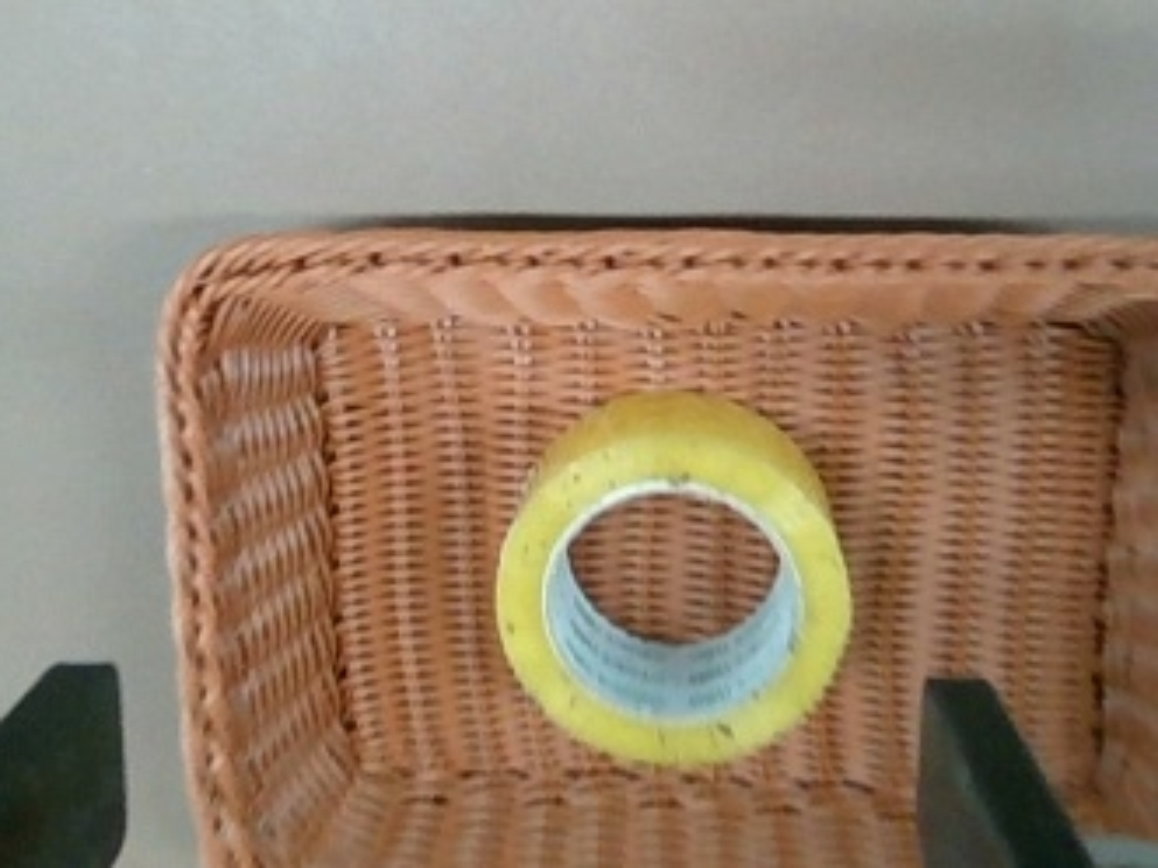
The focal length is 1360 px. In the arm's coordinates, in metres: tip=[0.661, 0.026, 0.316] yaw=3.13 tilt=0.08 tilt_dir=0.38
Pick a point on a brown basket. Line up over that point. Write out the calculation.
Brown basket: pixel (1044, 425)
Where the gripper would land: (642, 320)
Offset right in the picture ≈ 0.137 m
Offset up in the picture ≈ -0.040 m
Picture right, in the arm's axes = (cos(yaw), sin(yaw)) = (cos(3.13), sin(3.13)) = (-1.000, 0.012)
Picture up, in the arm's axes = (-sin(yaw), cos(yaw)) = (-0.012, -1.000)
Move = offset right × picture right + offset up × picture up = 0.137 × (-1.000, 0.012) + (-0.040) × (-0.012, -1.000) = (-0.137, 0.042) m
Goal = tip + move = (0.661, 0.026) + (-0.137, 0.042) = (0.524, 0.068) m
Distance to move = √((-0.137)² + 0.042²) = 0.143 m
Lined up already (within 0.02 m)? 0.143 ≥ 0.02, so no
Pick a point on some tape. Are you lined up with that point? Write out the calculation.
Tape: pixel (641, 698)
Where the gripper would land: (642, 320)
Offset right in the picture ≈ -0.001 m
Offset up in the picture ≈ -0.124 m
Picture right, in the arm's axes = (cos(yaw), sin(yaw)) = (cos(3.13), sin(3.13)) = (-1.000, 0.012)
Picture up, in the arm's axes = (-sin(yaw), cos(yaw)) = (-0.012, -1.000)
Move = offset right × picture right + offset up × picture up = -0.001 × (-1.000, 0.012) + (-0.124) × (-0.012, -1.000) = (0.002, 0.124) m
Goal = tip + move = (0.661, 0.026) + (0.002, 0.124) = (0.663, 0.150) m
Distance to move = √(0.002² + 0.124²) = 0.124 m
Lined up (within 0.02 m)? 0.124 ≥ 0.02, so no
